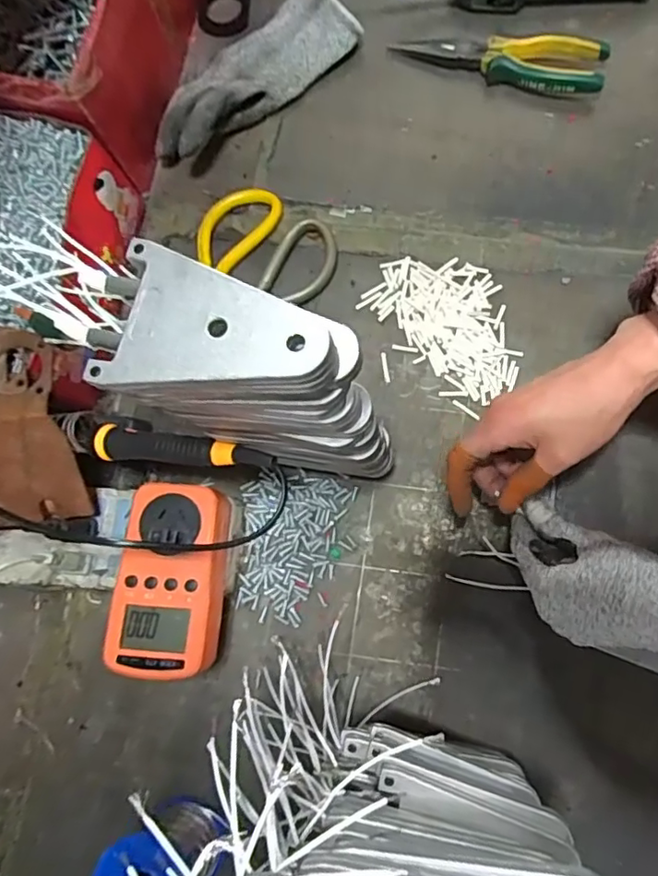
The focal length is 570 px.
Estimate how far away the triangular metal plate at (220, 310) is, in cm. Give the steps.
Edge pixels: (84, 367), (329, 366)
True size parallel to the image plane ≈ 10.7 cm
Size in the image = √((329 - 84)² + (367 - 366)²) = 245 px
Distance = focal length · true size / size in the image = 570 · 10.7 / 245 = 24.9 cm
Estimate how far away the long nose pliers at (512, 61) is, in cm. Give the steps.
Edge pixels: (389, 50), (610, 50)
True size parallel to the image plane ≈ 20.5 cm
Size in the image = 610 - 389 = 221 px
Distance = focal length · true size / size in the image = 570 · 20.5 / 221 = 52.9 cm
